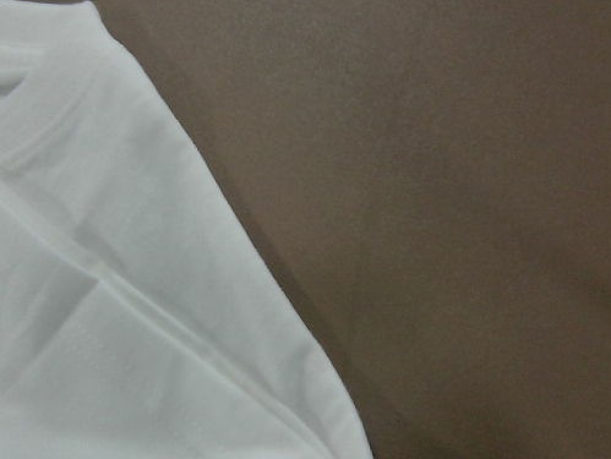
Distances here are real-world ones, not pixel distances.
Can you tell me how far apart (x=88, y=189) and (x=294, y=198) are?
0.070 meters

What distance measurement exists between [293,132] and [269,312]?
2.26 inches

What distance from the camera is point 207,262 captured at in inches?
6.83

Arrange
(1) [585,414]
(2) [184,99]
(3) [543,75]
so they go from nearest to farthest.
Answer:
(1) [585,414] < (3) [543,75] < (2) [184,99]

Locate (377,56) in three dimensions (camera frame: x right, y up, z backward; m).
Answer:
(0.023, 0.055, -0.180)

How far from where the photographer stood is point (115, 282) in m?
0.177

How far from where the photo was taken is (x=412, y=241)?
0.544 ft

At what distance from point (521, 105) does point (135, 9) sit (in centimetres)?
13.6

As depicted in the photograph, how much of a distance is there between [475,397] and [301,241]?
0.211ft

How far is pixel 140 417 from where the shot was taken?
0.163m

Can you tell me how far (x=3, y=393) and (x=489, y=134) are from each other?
6.66 inches

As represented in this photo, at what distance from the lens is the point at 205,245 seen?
0.175 meters

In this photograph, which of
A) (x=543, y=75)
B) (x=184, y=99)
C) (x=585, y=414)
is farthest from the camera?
(x=184, y=99)

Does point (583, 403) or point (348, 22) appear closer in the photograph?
point (583, 403)

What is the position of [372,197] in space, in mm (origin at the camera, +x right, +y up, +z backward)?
(20, 10, -171)

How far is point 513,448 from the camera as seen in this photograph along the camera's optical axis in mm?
150

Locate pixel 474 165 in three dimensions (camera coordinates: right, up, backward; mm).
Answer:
(49, 19, -167)

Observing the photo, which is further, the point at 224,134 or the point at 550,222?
the point at 224,134

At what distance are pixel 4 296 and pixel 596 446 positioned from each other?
0.179 meters

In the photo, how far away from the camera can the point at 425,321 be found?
0.160 m

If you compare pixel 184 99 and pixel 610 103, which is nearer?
pixel 610 103

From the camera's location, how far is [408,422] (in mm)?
156

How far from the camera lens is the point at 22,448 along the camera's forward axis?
0.167 meters
